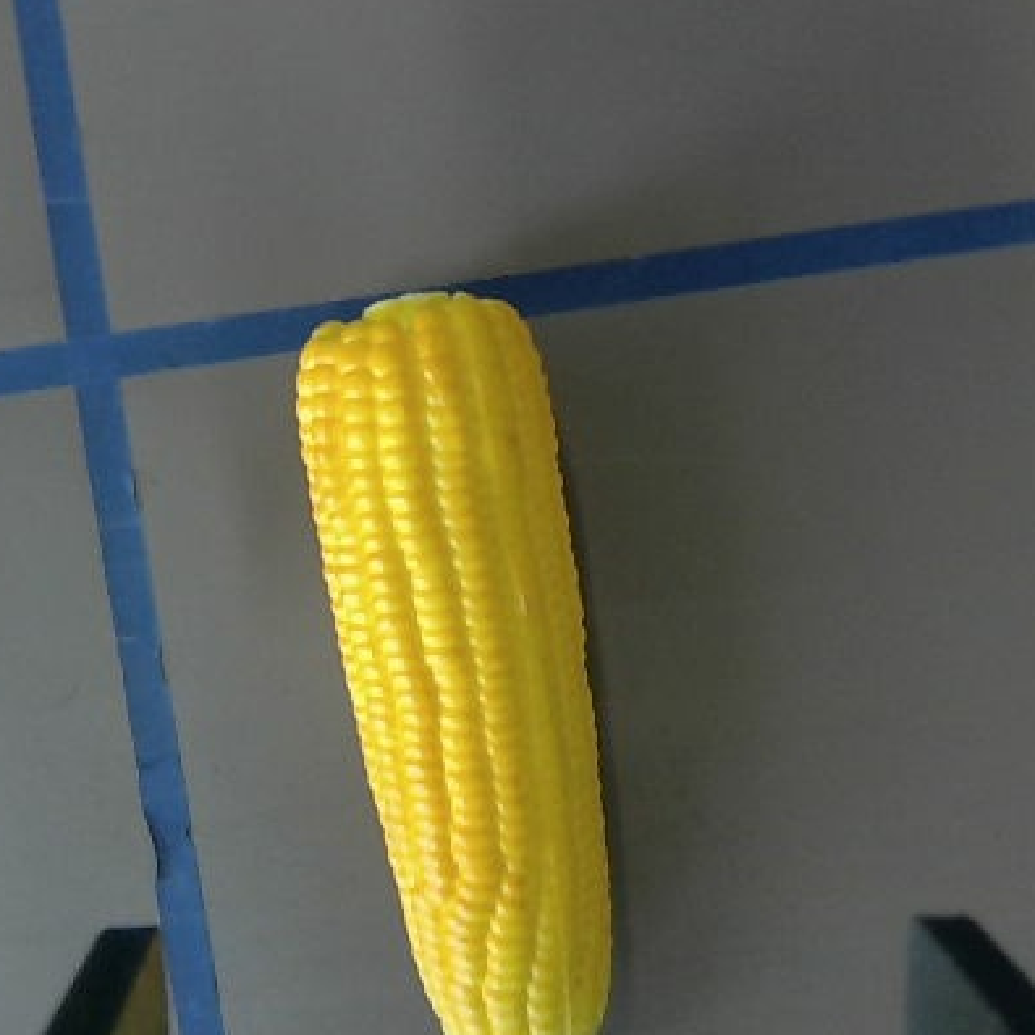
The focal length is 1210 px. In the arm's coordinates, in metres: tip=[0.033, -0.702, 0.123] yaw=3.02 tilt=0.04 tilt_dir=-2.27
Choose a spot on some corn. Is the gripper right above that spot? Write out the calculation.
Corn: at (420, 394)
Spot straight below the gripper: (486, 786)
Offset right in the picture ≈ -0.011 m
Offset up in the picture ≈ 0.075 m
Picture right, in the arm's axes = (cos(yaw), sin(yaw)) = (cos(3.02), sin(3.02)) = (-0.993, 0.121)
Picture up, in the arm's axes = (-sin(yaw), cos(yaw)) = (-0.121, -0.993)
Move = offset right * picture right + offset up * picture up = -0.011 * (-0.993, 0.121) + 0.075 * (-0.121, -0.993) = (0.002, -0.076) m
Goal = tip + move = (0.033, -0.702) + (0.002, -0.076) = (0.035, -0.778) m
Length of the move = sqrt(0.002^2 + (-0.076)^2) = 0.076 m
Lined up (within 0.02 m)? 0.076 >= 0.02, so no
